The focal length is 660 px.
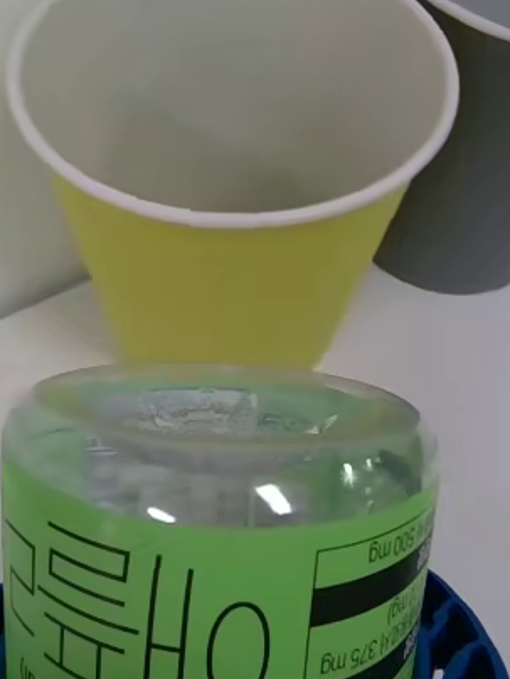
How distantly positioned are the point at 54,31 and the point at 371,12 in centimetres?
16.2

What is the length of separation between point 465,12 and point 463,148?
85 mm

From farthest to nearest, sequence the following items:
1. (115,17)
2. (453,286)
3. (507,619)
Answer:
1. (453,286)
2. (507,619)
3. (115,17)

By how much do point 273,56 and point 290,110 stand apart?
0.117ft

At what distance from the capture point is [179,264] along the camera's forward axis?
0.978ft

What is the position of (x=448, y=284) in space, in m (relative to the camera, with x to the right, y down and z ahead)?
(0.152, -0.043, 0.532)

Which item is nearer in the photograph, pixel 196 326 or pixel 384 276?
pixel 196 326

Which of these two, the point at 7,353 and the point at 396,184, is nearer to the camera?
the point at 396,184

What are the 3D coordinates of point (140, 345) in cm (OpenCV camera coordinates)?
(-7.1, 0.4, 40.4)

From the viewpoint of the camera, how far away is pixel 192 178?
0.461m

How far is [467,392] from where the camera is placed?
0.490 metres

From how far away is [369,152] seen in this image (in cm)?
38.4

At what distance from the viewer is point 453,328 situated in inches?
20.80

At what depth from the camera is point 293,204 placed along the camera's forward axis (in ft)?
1.524

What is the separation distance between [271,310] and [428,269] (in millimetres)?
224

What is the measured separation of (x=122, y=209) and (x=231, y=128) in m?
0.191

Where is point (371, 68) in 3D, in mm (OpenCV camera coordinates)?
(62, -146, 363)

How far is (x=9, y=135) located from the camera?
0.389 meters

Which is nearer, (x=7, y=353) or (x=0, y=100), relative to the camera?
(x=0, y=100)

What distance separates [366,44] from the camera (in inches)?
14.14

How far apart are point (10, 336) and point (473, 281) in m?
0.359

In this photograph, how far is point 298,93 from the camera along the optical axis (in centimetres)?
40.3

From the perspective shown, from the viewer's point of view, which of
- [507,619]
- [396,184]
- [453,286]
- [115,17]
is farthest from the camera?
[453,286]
